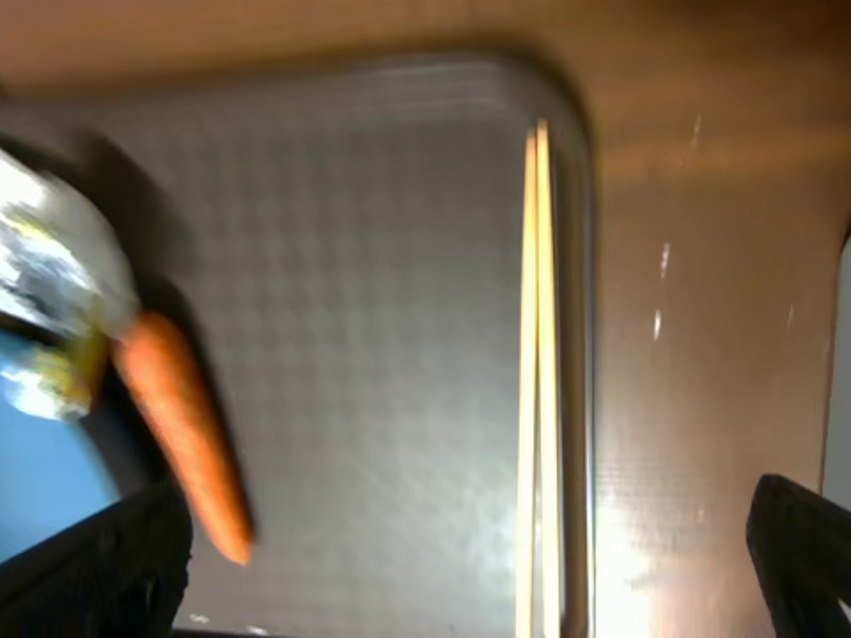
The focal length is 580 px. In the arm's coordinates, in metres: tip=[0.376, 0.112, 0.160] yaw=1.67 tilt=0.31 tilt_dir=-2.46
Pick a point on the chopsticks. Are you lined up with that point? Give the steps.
Chopsticks: pixel (541, 355)
Where the gripper would land: (522, 333)
Offset right in the image ≈ 0.009 m
Offset up in the image ≈ -0.010 m
Image right, in the arm's axes = (cos(yaw), sin(yaw)) = (cos(1.67), sin(1.67)) = (-0.099, 0.995)
Image up, in the arm's axes = (-sin(yaw), cos(yaw)) = (-0.995, -0.099)
Move = offset right × image right + offset up × image up = 0.009 × (-0.099, 0.995) + (-0.010) × (-0.995, -0.099) = (0.009, 0.010) m
Goal = tip + move = (0.376, 0.112) + (0.009, 0.010) = (0.385, 0.122) m
Length of the move = √(0.009² + 0.010²) = 0.013 m
Lined up (within 0.02 m)? 0.013 < 0.02, so yes
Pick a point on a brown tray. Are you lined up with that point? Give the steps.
Brown tray: pixel (373, 266)
Where the gripper would land: (522, 333)
Offset right in the image ≈ -0.068 m
Offset up in the image ≈ 0.028 m
Image right, in the arm's axes = (cos(yaw), sin(yaw)) = (cos(1.67), sin(1.67)) = (-0.099, 0.995)
Image up, in the arm's axes = (-sin(yaw), cos(yaw)) = (-0.995, -0.099)
Move = offset right × image right + offset up × image up = -0.068 × (-0.099, 0.995) + 0.028 × (-0.995, -0.099) = (-0.021, -0.070) m
Goal = tip + move = (0.376, 0.112) + (-0.021, -0.070) = (0.355, 0.042) m
Length of the move = √((-0.021)² + (-0.070)²) = 0.073 m
Lined up (within 0.02 m)? 0.073 ≥ 0.02, so no
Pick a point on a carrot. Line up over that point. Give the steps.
Carrot: pixel (185, 435)
Where the gripper would land: (522, 333)
Offset right in the image ≈ -0.155 m
Offset up in the image ≈ -0.051 m
Image right, in the arm's axes = (cos(yaw), sin(yaw)) = (cos(1.67), sin(1.67)) = (-0.099, 0.995)
Image up, in the arm's axes = (-sin(yaw), cos(yaw)) = (-0.995, -0.099)
Move = offset right × image right + offset up × image up = -0.155 × (-0.099, 0.995) + (-0.051) × (-0.995, -0.099) = (0.066, -0.149) m
Goal = tip + move = (0.376, 0.112) + (0.066, -0.149) = (0.442, -0.037) m
Length of the move = √(0.066² + (-0.149)²) = 0.163 m
Lined up to begin with (within 0.02 m)? 0.163 ≥ 0.02, so no
